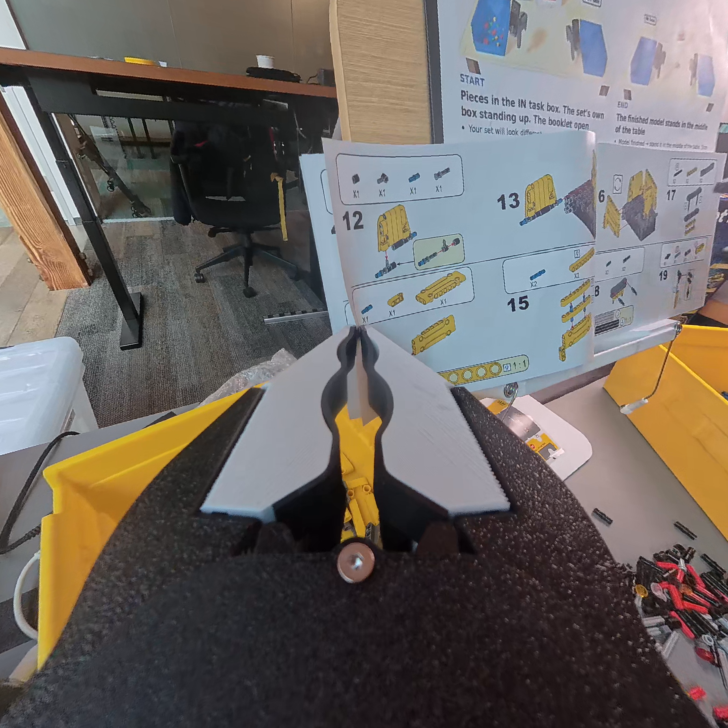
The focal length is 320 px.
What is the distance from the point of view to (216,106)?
1.138 metres

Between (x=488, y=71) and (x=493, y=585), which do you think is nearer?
(x=493, y=585)

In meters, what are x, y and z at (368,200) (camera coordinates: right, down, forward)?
(0.002, -0.070, 0.135)

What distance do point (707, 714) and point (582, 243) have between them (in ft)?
1.022

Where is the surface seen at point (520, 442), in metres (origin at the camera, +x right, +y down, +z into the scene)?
(0.039, 0.020, 0.079)

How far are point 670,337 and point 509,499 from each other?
0.963ft

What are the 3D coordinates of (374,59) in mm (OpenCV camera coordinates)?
(5, -127, 131)

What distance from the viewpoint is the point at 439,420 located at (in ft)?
0.280

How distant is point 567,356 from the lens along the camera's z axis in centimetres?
18.6

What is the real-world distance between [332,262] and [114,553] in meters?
0.114

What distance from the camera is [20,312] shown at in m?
1.638

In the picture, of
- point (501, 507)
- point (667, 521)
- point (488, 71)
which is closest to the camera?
point (501, 507)

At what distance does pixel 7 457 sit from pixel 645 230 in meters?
0.587

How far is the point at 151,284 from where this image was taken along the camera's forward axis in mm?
2001

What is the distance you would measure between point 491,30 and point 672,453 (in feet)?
1.393

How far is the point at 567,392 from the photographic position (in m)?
0.442

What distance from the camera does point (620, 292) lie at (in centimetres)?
23.4

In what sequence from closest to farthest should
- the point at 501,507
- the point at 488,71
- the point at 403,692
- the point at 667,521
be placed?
the point at 403,692, the point at 501,507, the point at 488,71, the point at 667,521

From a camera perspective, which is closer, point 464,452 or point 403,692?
point 403,692

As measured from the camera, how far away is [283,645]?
0.044 metres

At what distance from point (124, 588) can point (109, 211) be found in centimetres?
385.7

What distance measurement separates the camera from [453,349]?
16.5 cm
